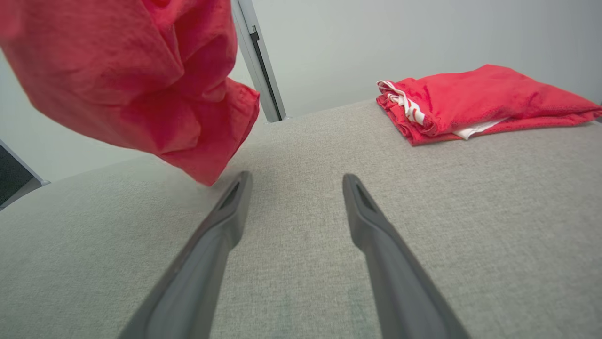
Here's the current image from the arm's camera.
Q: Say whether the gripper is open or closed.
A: It is open.
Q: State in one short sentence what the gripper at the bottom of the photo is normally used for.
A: It is used for grasping and moving objects.
Q: Say how far the folded garment seen at (470, 98) is from the hanging garment seen at (141, 84). I need it in inches.
A: 12.2 inches
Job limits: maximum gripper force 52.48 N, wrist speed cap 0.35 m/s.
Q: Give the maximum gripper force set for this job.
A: 52.48 N
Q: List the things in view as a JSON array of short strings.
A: ["red cloth at upper left", "folded red cloth with white trim", "grey fabric-like surface", "two gripper fingers", "metal post", "pale wall"]
